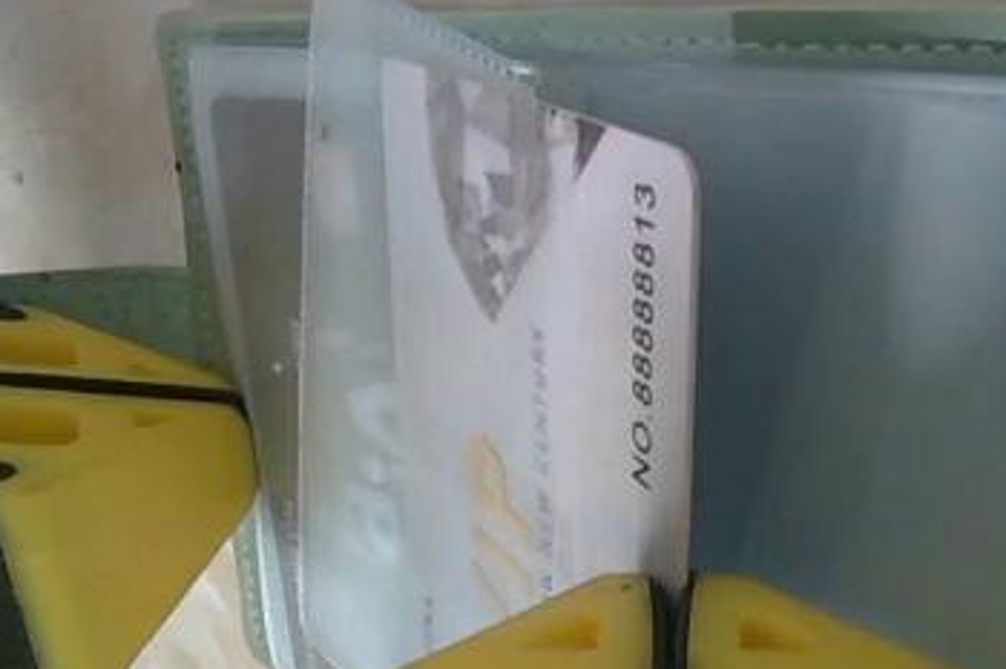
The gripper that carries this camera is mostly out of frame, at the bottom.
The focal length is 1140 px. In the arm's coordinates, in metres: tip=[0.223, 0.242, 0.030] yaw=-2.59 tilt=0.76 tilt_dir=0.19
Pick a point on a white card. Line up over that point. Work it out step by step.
White card: at (567, 343)
Going straight down, the gripper lands at: (788, 562)
Offset right in the image ≈ -0.013 m
Offset up in the image ≈ 0.022 m
Image right, in the arm's axes = (cos(yaw), sin(yaw)) = (cos(-2.59), sin(-2.59)) = (-0.852, -0.524)
Image up, in the arm's axes = (-sin(yaw), cos(yaw)) = (0.524, -0.852)
Move = offset right × image right + offset up × image up = -0.013 × (-0.852, -0.524) + 0.022 × (0.524, -0.852) = (0.023, -0.012) m
New position = tip + move = (0.223, 0.242) + (0.023, -0.012) = (0.246, 0.230) m
Distance to move = √(0.023² + (-0.012)²) = 0.026 m
Lined up to begin with (within 0.02 m)? 0.026 ≥ 0.02, so no
